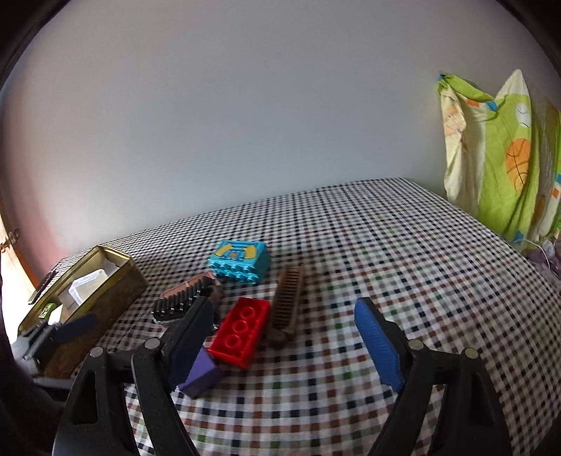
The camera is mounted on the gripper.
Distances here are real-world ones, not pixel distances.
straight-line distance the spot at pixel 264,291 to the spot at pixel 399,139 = 0.464 m.
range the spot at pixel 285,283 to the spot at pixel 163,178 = 0.401 m.
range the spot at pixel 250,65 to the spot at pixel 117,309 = 0.483 m.
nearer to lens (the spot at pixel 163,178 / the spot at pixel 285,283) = The spot at pixel 285,283.
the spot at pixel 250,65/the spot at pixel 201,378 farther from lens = The spot at pixel 250,65.
